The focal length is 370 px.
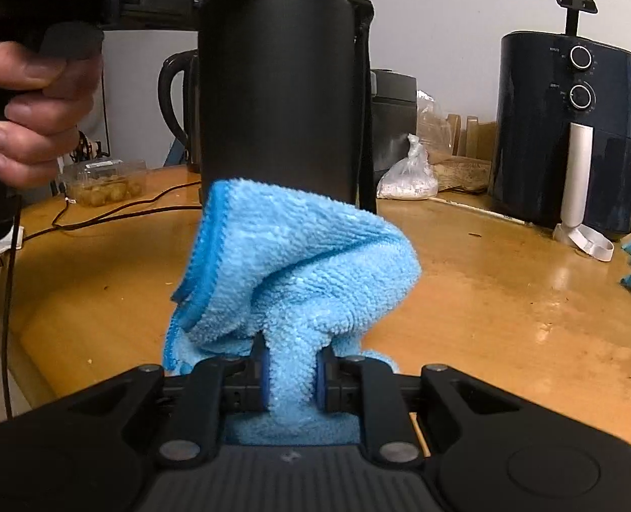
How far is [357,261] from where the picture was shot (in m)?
0.120

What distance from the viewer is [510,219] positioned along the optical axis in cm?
50.0

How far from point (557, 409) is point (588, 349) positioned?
8.0cm

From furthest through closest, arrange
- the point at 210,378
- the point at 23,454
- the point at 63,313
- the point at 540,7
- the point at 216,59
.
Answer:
the point at 540,7 → the point at 63,313 → the point at 216,59 → the point at 210,378 → the point at 23,454

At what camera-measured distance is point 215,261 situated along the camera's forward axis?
0.366ft

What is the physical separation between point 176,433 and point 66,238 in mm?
431

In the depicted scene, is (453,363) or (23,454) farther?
(453,363)

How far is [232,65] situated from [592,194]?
0.522 m

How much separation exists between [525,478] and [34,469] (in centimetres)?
7.8

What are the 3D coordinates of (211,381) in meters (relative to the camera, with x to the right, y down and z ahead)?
(-0.024, 0.029, 0.081)

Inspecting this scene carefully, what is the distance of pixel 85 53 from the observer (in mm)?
134

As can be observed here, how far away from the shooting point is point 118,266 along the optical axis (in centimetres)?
31.9

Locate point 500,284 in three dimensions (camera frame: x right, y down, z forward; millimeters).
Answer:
(168, 26, 310)

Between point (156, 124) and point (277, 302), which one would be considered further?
point (156, 124)

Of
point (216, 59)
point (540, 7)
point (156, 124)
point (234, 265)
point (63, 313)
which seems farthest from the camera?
point (156, 124)

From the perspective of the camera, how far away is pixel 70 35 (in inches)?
4.89

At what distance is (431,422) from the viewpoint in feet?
0.263

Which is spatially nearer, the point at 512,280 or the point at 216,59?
the point at 216,59

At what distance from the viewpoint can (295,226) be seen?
0.115 meters

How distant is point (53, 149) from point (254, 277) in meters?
0.130

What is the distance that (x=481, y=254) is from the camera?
1.233ft

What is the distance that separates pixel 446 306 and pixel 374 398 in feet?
0.701

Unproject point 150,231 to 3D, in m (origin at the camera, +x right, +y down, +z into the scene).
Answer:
(-0.193, -0.028, 0.411)
